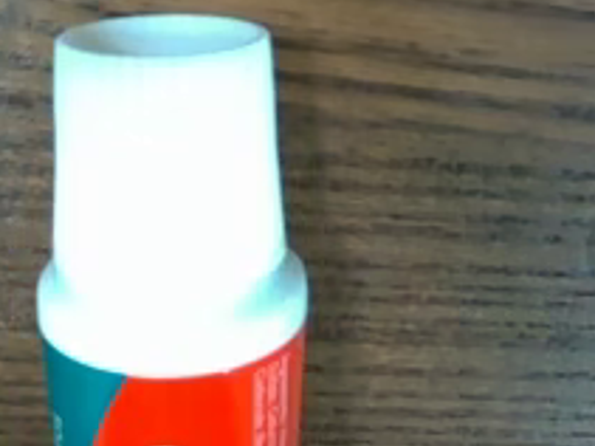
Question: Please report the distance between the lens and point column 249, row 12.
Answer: The depth is 0.078 m.

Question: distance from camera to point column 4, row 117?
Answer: About 0.079 m.

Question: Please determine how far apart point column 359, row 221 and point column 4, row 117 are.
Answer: 0.034 m

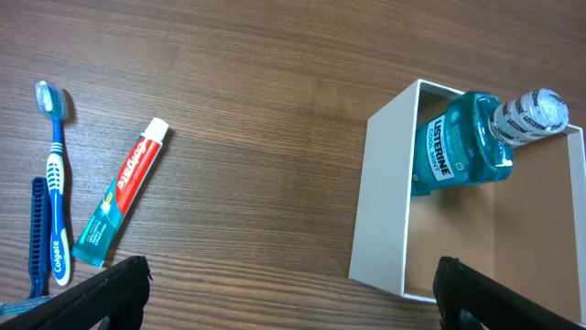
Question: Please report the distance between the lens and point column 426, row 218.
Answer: The depth is 0.348 m.

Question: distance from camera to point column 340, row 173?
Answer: About 0.339 m.

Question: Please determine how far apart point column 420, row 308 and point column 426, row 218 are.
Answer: 0.099 m

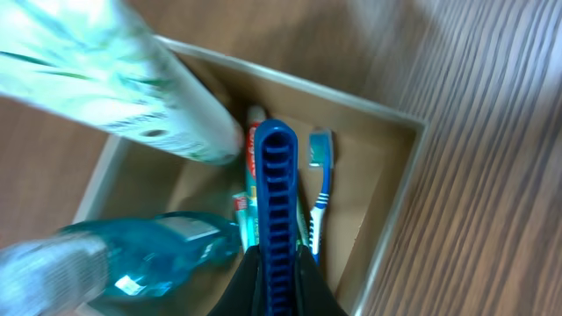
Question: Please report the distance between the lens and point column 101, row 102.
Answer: The depth is 0.126 m.

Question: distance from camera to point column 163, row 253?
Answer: About 0.157 m.

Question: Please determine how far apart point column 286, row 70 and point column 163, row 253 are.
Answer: 0.204 m

